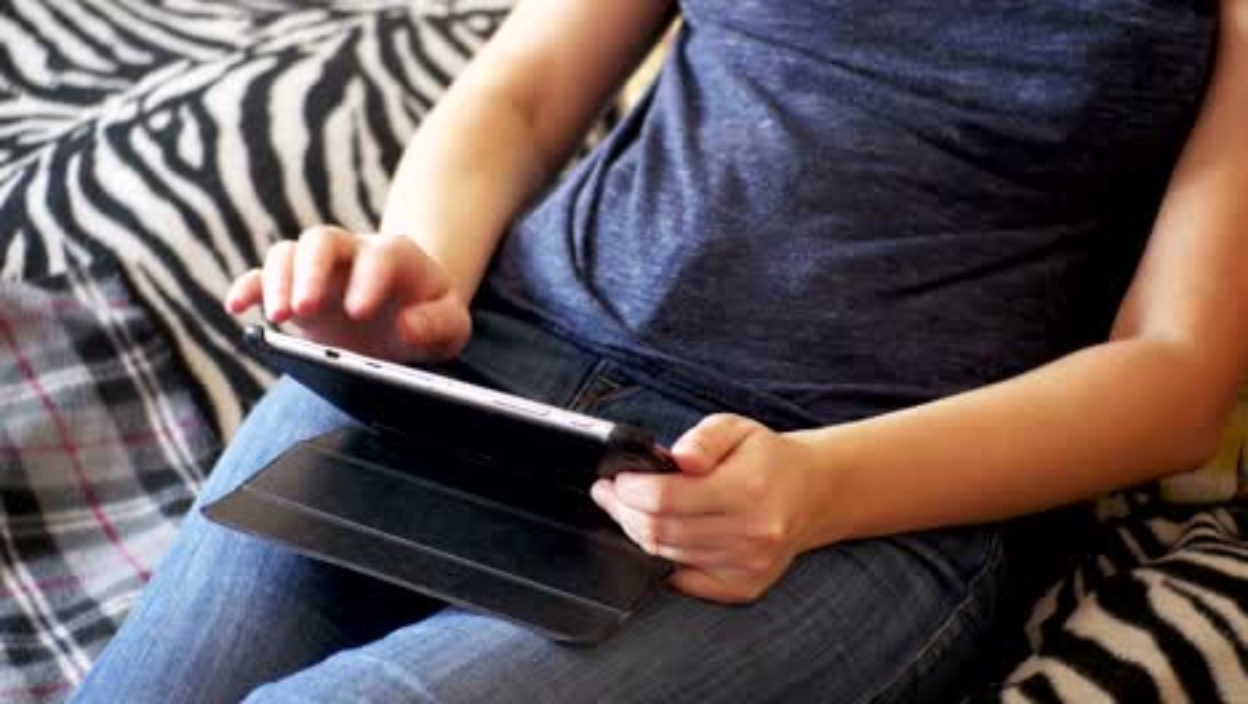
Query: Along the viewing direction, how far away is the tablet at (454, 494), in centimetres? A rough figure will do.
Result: 111
